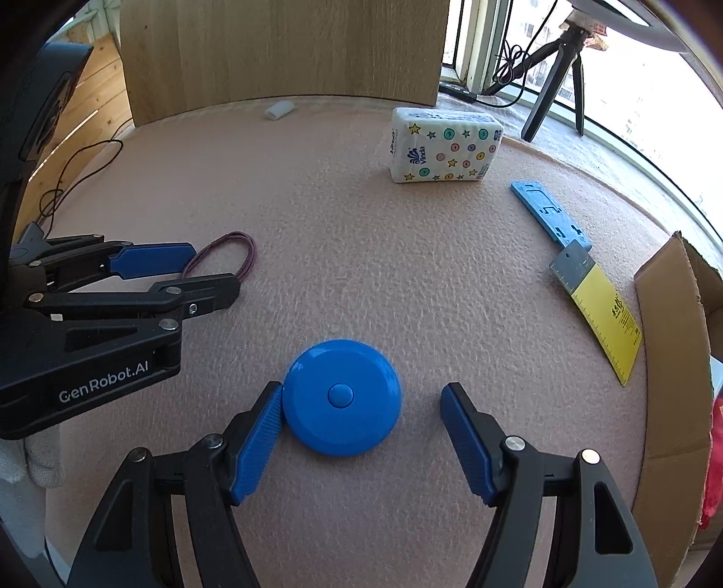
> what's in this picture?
black grippers with blue pads reach over a pinkish cloth-covered table with a round blue object, a hair tie, a patterned white pack and a few other small things on it.
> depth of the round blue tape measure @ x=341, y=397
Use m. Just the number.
0.107
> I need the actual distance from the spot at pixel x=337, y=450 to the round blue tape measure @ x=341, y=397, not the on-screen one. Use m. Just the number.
0.022
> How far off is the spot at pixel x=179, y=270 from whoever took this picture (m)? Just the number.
0.148
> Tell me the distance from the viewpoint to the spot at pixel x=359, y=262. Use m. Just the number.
0.151
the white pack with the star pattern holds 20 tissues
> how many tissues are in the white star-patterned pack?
there are 20 tissues in it.
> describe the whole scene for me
it's a table by a window, covered in a pale pinkish cloth, with a round blue object sitting between the jaws of a black gripper. another gripper on the left is by a dark purple loop, and further back there's a white pack with colourful stars and smiley faces. on the right are a blue strip, a yellow and grey scraper-like tool and an open cardboard box, with a black tripod by the window.
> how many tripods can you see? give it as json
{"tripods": 1}
